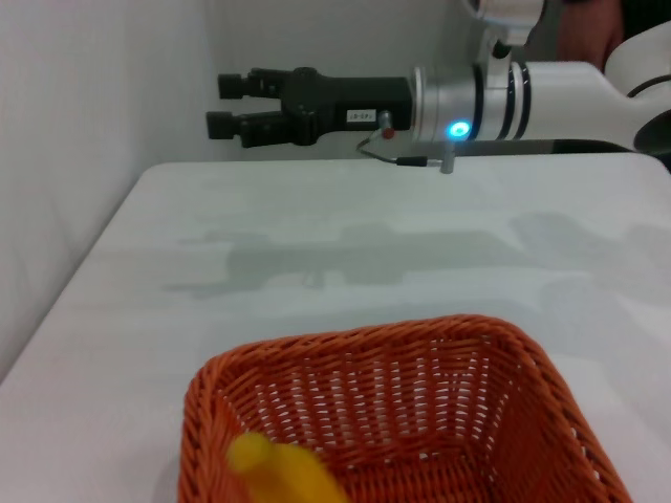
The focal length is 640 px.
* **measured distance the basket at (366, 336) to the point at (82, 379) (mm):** 239
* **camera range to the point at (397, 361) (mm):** 382
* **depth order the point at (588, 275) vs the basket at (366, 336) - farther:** point at (588, 275)
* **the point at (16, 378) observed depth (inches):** 19.4
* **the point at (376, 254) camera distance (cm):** 61.0
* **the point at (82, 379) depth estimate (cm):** 48.4
